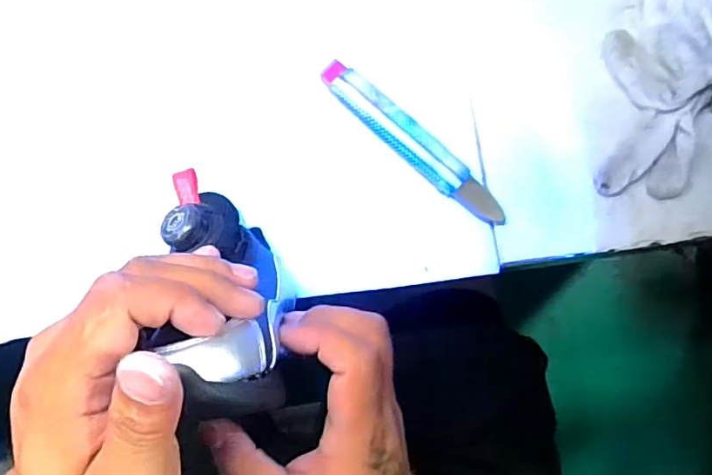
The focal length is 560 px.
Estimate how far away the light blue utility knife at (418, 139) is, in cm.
40.0
